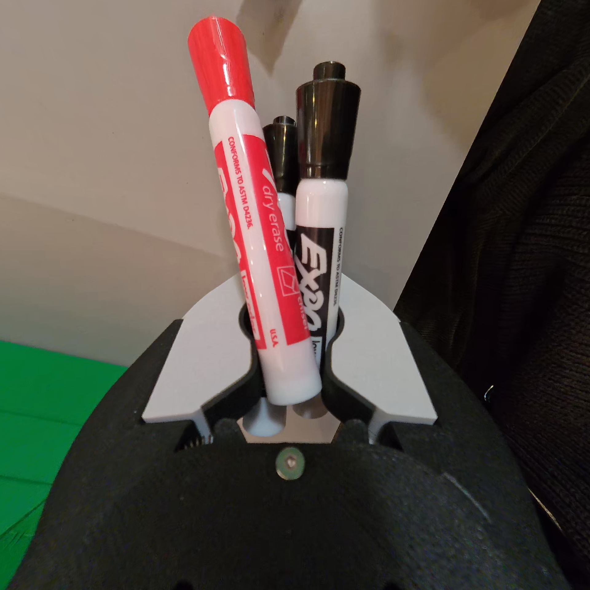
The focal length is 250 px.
Measure how far the spot at (60,362) and the spot at (8,338) are from each other. Measure in centimetres. Number only. -> 4.1
i need the depth for the spot at (414,355)
Measure in centimetres. Number only. -> 7.9
Work out how much farther the spot at (8,338) lies from the camera than the spot at (29,458) does. Measure in centimetres. Number only. -> 6.0
What is the distance between the camera and the spot at (521,129)? Measure in centimetres. Number only. -> 17.8
Check which of the spot at (468,123) and the spot at (60,362) is farther from the camera. -> spot at (60,362)
